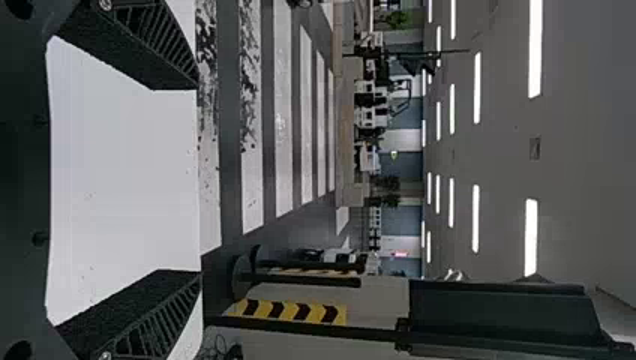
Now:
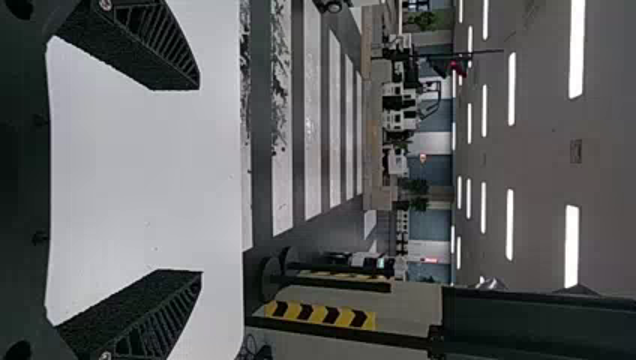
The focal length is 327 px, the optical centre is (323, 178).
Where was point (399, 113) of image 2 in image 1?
[371, 110]
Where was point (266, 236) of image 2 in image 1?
[235, 234]
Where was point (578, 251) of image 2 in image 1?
[537, 242]
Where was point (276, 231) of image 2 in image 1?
[246, 229]
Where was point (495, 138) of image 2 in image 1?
[462, 136]
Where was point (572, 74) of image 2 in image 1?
[531, 74]
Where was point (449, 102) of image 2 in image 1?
[419, 100]
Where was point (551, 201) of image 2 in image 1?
[513, 196]
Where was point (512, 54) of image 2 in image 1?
[477, 54]
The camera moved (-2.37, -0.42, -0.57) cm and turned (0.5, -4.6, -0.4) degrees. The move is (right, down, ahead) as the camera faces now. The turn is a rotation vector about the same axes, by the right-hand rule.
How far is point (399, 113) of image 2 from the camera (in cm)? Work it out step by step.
Same point in image 1: (371, 110)
Lens distortion: small
Without the rotation = (371, 110) rotated by (-0.5, 4.6, 0.4) degrees = (399, 112)
Shift in y = 112 - 113 = -1 px, too small to triangulate
Depth ~ 884.3 cm
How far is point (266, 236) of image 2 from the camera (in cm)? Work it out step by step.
Same point in image 1: (235, 234)
Lens distortion: small
Without the rotation = (235, 234) rotated by (-0.5, 4.6, 0.4) degrees = (262, 235)
Shift in x = 262 - 266 = -4 px, too small to triangulate
Depth ~ 236.0 cm
